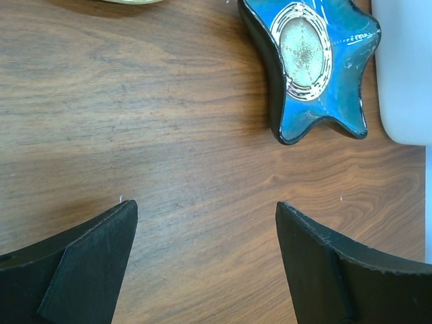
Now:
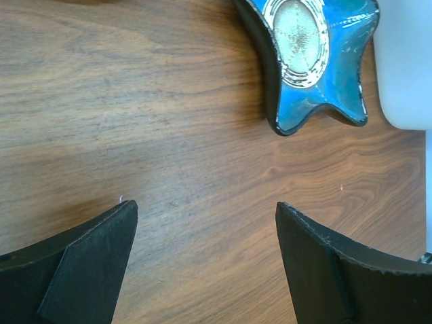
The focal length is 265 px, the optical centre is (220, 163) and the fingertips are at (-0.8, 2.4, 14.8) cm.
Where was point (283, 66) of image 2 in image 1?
[288, 79]
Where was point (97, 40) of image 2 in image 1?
[117, 49]
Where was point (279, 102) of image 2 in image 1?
[282, 113]
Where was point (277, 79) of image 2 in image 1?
[282, 91]
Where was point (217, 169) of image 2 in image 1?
[222, 174]
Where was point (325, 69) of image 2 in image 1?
[328, 84]
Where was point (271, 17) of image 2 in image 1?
[278, 33]
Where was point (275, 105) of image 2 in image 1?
[279, 115]
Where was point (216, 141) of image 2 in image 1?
[221, 147]
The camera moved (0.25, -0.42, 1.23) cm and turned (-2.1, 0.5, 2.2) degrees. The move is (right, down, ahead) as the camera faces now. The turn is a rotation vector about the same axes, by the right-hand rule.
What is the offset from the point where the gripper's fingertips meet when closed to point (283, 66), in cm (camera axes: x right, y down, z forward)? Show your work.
Same point in image 1: (288, 79)
Lens distortion: small
With the camera's turn undone = (288, 79) rotated by (2.1, -0.5, -2.2) degrees = (283, 66)
Shift in x = 283 - 283 = 0 px, too small to triangulate
Estimated depth ≈ 27.0 cm
Right of the camera = (x - centre x) * depth / focal length = (283 - 220) * 27.0 / 265 = 6.4 cm
Down from the camera = (y - centre y) * depth / focal length = (66 - 163) * 27.0 / 265 = -9.9 cm
Offset = (right, down, depth) - fingertips = (6.4, -9.9, 27.0) - (-0.8, 2.4, 14.8) = (7.2, -12.3, 12.2) cm
Between the fingers? no
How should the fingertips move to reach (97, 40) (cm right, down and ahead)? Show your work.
Same point in image 1: (117, 49)
Lens distortion: small
With the camera's turn undone = (117, 49) rotated by (2.1, -0.5, -2.2) degrees = (108, 41)
Shift in x = 108 - 97 = 11 px
Pixels from centre = 108 - 220 = -112 px
Depth = (focal length * move right - pixels from centre * move ahead) / shift = (265 * 0.25 - (-112) * 1.23) / 11 = (66.25 - (-137.76)) / 11 = 204.01 / 11 = 18.5 cm
Right of the camera ≈ -8.7 cm
Down from the camera ≈ -8.7 cm
Offset = (right, down, depth) - fingertips = (-8.7, -8.7, 18.5) - (-0.8, 2.4, 14.8) = (-7.9, -11.1, 3.7) cm
Between the fingers? no
